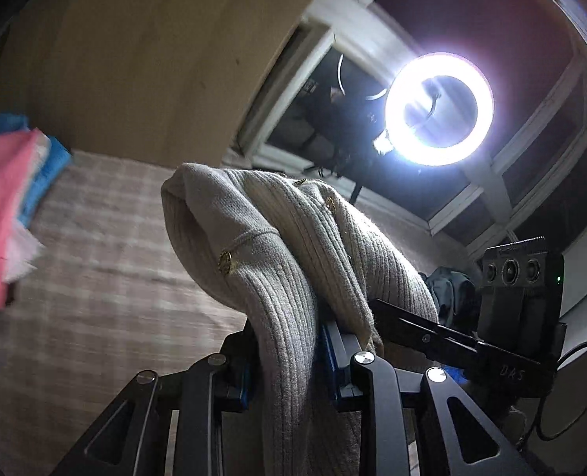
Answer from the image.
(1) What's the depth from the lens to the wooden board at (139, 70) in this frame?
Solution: About 22.1cm.
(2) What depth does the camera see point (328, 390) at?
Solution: About 7.2cm.
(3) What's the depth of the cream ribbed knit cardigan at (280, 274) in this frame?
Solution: About 9.1cm.
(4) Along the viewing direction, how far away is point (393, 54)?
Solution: About 35.8cm.
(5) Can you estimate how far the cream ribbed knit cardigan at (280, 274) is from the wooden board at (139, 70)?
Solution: About 35.2cm.
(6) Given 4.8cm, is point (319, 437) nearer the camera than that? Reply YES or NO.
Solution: NO.
